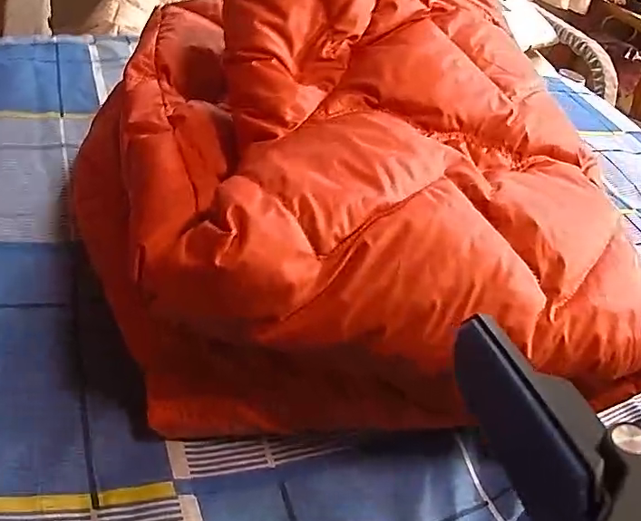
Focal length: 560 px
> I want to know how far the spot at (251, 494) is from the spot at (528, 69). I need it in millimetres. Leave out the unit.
287
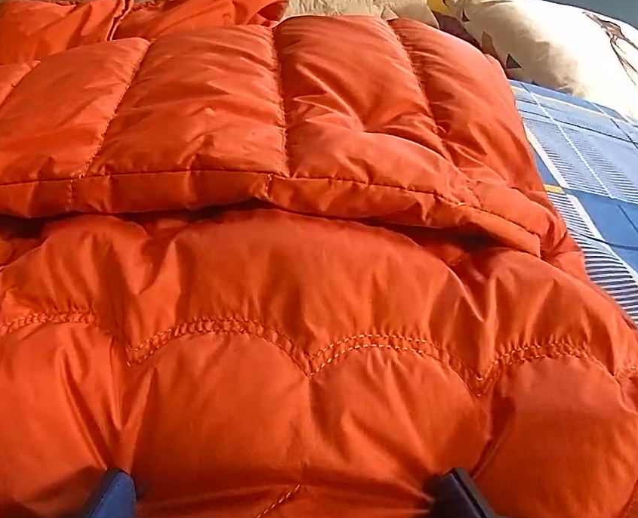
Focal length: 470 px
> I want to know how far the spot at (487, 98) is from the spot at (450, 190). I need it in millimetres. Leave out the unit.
79
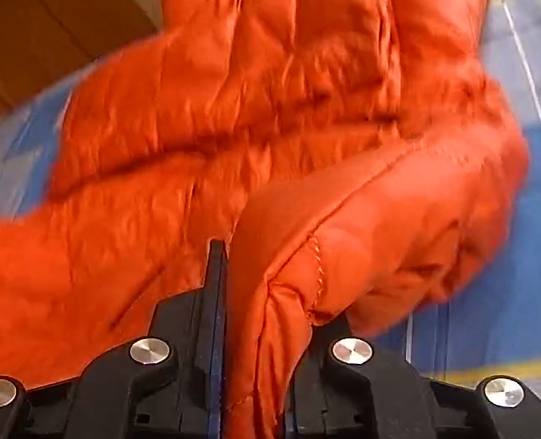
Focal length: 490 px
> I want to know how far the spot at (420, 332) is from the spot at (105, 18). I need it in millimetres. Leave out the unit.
1824
